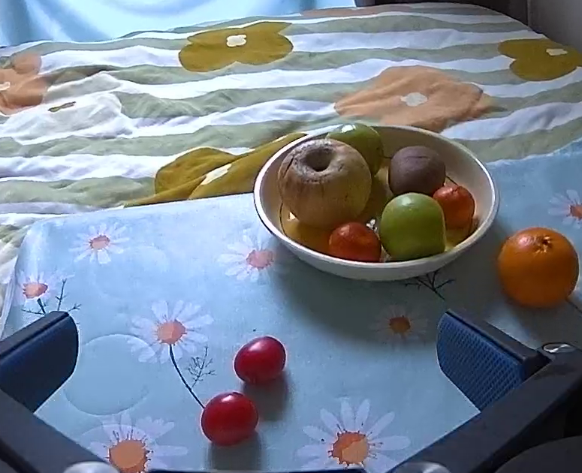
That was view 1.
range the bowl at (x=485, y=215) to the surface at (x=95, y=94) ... 94 cm
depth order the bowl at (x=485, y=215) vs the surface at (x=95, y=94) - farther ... The surface at (x=95, y=94)
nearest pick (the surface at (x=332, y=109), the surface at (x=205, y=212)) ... The surface at (x=205, y=212)
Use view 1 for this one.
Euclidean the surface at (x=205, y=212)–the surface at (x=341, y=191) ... 14 cm
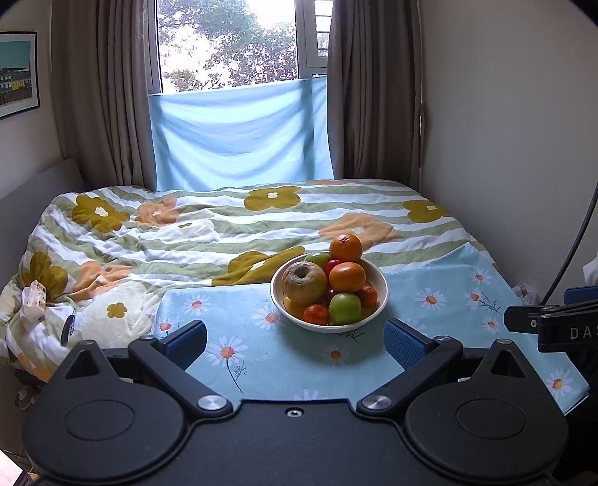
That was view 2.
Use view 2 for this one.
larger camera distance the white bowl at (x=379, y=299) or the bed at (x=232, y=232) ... The bed
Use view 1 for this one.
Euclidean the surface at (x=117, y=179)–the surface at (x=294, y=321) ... 60 cm
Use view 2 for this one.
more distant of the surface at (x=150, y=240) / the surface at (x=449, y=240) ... The surface at (x=150, y=240)
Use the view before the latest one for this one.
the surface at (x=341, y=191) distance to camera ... 42 cm
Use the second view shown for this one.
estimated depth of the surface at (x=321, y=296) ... 44 cm
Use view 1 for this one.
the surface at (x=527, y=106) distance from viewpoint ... 95 cm
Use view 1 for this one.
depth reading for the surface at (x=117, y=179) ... 90 cm
